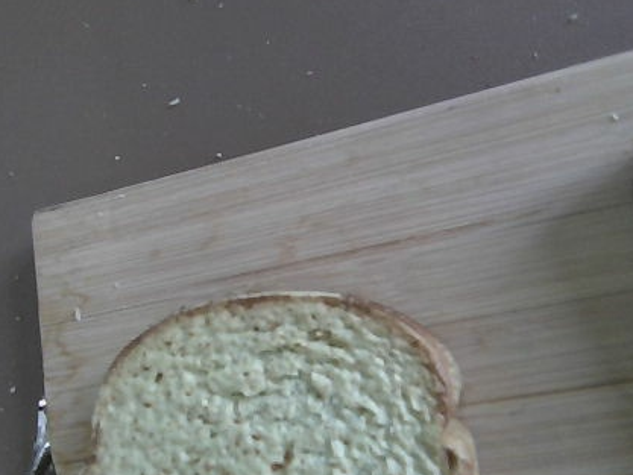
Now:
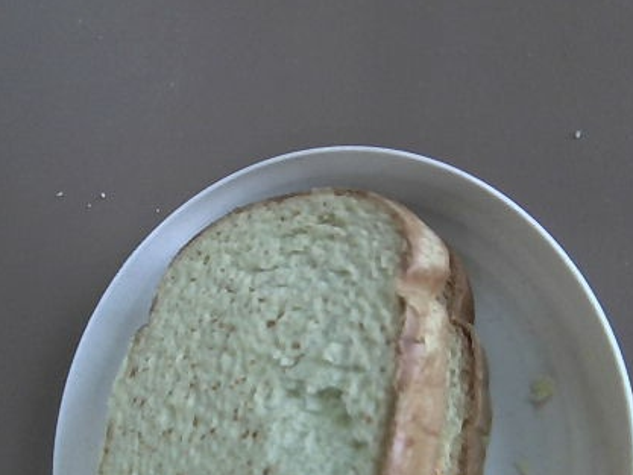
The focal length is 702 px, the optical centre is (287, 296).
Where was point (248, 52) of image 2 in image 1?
out of view
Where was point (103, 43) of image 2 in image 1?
out of view
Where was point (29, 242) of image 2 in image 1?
out of view
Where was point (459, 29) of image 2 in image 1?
out of view
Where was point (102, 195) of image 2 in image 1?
out of view
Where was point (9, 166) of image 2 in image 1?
out of view
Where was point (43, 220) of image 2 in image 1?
out of view
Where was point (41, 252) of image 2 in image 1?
out of view
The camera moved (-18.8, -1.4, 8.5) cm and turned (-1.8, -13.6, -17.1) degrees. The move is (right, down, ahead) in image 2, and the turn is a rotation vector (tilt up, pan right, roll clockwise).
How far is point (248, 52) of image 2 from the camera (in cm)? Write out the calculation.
In image 1: out of view, so can't triangulate
Depth by eye ≈ 30.5 cm
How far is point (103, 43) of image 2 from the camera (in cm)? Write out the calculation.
In image 1: out of view, so can't triangulate
Depth by eye ≈ 35.2 cm
